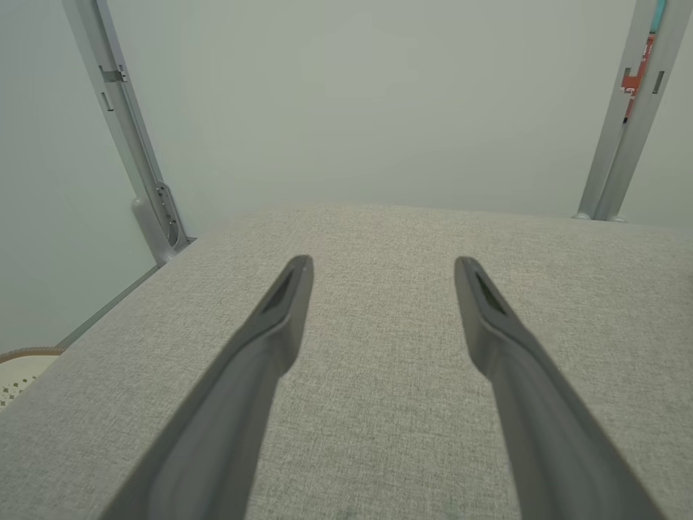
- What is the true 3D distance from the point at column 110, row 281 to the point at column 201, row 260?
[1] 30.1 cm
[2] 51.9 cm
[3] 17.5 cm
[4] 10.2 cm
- [2] 51.9 cm
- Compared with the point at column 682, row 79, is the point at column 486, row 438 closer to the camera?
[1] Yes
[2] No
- [1] Yes
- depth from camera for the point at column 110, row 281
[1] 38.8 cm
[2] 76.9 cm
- [2] 76.9 cm
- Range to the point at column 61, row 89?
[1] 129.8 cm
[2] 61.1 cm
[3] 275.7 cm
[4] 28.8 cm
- [2] 61.1 cm
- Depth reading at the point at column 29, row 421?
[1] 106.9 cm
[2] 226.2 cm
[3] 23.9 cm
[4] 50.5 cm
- [3] 23.9 cm
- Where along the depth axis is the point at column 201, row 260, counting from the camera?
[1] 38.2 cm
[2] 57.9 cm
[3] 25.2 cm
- [1] 38.2 cm
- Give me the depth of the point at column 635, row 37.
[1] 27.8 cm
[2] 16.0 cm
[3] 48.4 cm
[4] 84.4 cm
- [3] 48.4 cm
